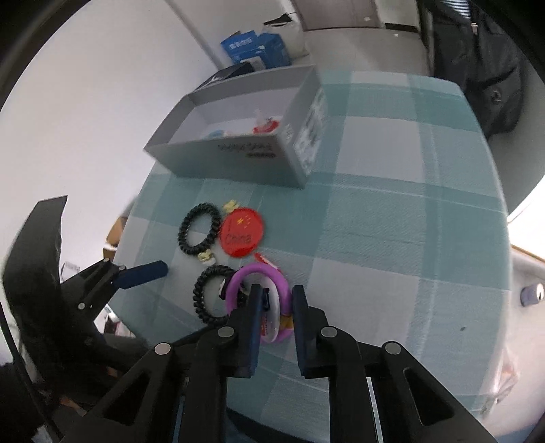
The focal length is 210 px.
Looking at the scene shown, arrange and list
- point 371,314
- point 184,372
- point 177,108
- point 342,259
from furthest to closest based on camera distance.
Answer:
1. point 177,108
2. point 342,259
3. point 371,314
4. point 184,372

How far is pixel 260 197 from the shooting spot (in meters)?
0.178

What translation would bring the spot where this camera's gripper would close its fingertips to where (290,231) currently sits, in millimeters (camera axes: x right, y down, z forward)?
(8, -39, 27)

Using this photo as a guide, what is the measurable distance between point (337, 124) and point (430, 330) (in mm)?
189

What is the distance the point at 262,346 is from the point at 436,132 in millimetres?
232

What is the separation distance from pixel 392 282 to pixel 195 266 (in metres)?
0.160

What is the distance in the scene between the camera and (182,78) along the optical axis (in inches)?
31.27

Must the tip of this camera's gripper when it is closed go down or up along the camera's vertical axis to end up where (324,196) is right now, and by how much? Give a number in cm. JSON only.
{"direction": "up", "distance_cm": 6.6}

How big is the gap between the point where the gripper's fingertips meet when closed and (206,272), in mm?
69

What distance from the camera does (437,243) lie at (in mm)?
111

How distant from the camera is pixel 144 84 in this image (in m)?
0.642

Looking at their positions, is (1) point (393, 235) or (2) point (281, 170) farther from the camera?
(2) point (281, 170)

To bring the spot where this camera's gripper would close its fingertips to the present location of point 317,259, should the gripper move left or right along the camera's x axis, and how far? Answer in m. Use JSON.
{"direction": "right", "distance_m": 0.026}

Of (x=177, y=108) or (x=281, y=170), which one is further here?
(x=177, y=108)

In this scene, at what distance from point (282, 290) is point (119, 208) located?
0.989 metres

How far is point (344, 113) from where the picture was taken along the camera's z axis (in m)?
0.179

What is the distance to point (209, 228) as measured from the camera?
18.8 centimetres

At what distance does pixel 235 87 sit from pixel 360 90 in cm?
14.1

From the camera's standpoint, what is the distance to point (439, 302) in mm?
98

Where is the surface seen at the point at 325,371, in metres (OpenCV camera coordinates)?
(0.017, 0.048, 0.062)

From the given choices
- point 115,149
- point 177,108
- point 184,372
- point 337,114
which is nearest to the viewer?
point 184,372

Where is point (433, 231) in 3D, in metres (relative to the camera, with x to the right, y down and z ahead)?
(0.106, -0.003, 0.114)

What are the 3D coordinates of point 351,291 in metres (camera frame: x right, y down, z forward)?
(0.047, 0.035, 0.125)

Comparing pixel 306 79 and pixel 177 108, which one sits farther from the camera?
pixel 177 108

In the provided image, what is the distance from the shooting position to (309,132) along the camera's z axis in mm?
147

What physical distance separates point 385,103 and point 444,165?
9.4 cm

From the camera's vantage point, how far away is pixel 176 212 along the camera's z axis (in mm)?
216
